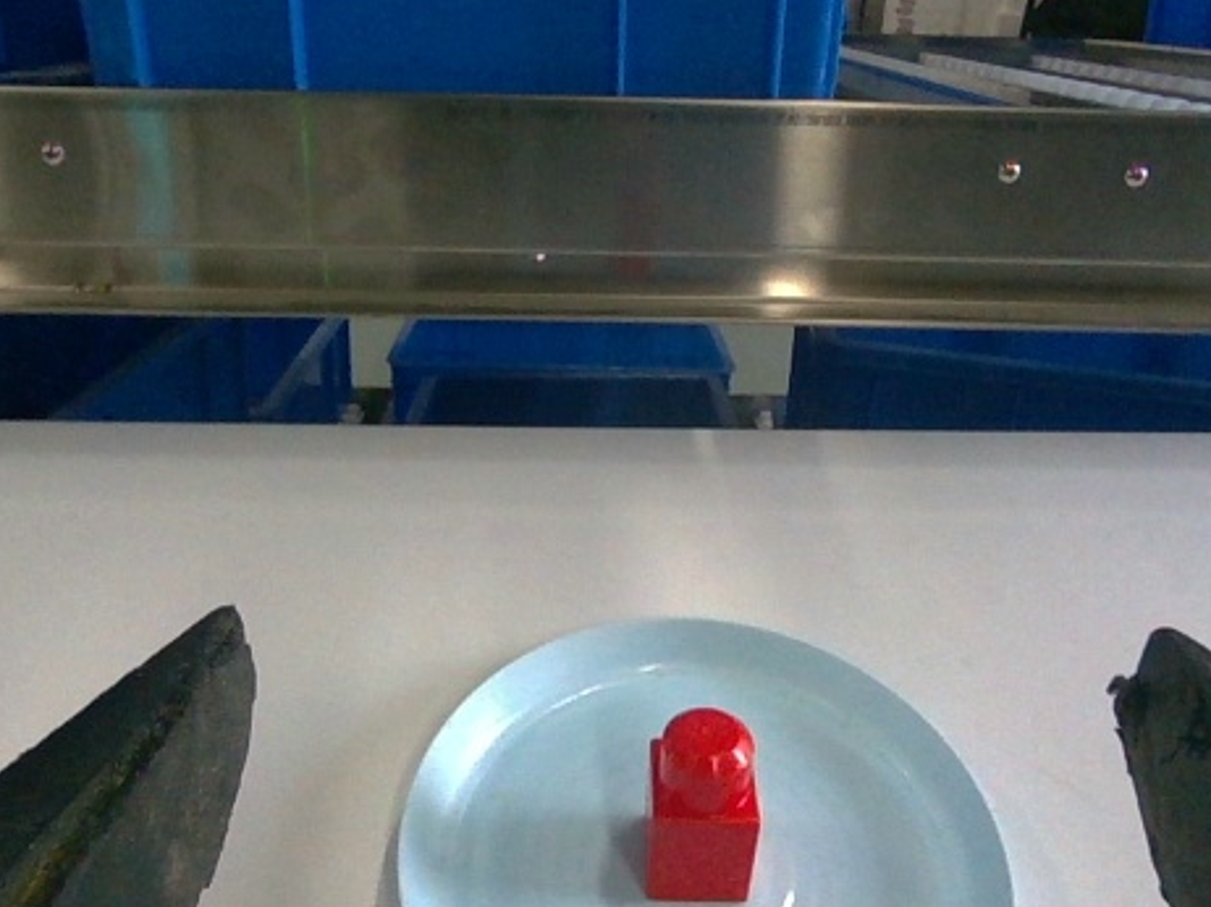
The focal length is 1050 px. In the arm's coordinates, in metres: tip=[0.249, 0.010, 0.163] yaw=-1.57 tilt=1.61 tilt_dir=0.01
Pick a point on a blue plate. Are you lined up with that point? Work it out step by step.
Blue plate: at (528, 866)
Spot straight below the gripper: below the image
Error right in the image ≈ -0.028 m
Error up in the image ≈ 0.138 m
Image right, in the arm's axes = (cos(yaw), sin(yaw)) = (cos(-1.57), sin(-1.57)) = (0.001, -1.000)
Image up, in the arm's axes = (-sin(yaw), cos(yaw)) = (1.000, 0.001)
Move = error right × image right + error up × image up = -0.028 × (0.001, -1.000) + 0.138 × (1.000, 0.001) = (0.138, 0.028) m
Target = tip + move = (0.249, 0.010) + (0.138, 0.028) = (0.387, 0.038) m
Length of the move = √(0.138² + 0.028²) = 0.141 m
Lined up (within 0.02 m)? 0.141 ≥ 0.02, so no
